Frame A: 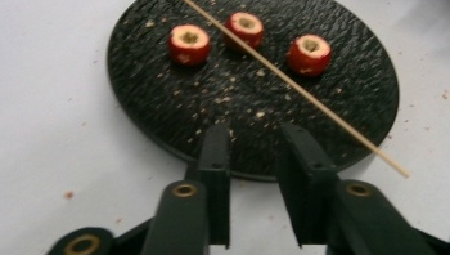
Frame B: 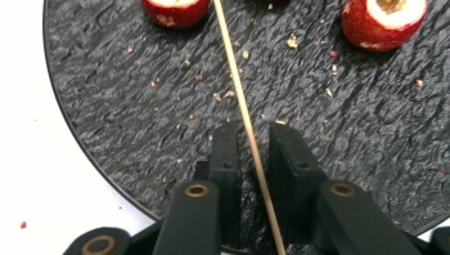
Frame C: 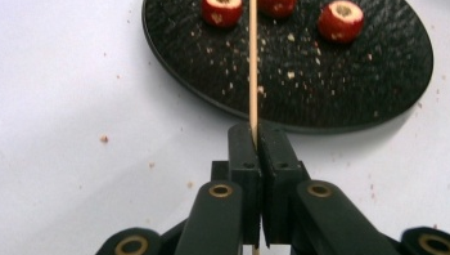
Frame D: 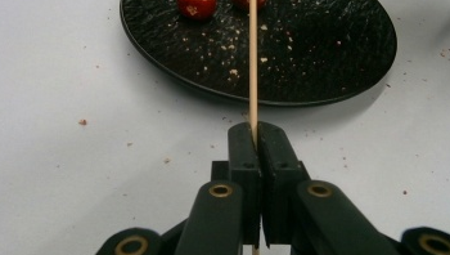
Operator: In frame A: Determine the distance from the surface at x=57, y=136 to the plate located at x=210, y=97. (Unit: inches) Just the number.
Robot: 3.9
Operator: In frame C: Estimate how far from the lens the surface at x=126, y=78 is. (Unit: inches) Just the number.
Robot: 7.3
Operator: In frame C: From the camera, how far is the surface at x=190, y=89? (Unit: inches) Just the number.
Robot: 6.1
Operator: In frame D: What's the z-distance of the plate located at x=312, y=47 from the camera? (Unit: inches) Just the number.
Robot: 8.3
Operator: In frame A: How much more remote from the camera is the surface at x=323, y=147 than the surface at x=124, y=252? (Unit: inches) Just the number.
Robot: 4.0
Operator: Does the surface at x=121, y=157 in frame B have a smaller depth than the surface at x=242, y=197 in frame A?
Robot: Yes.
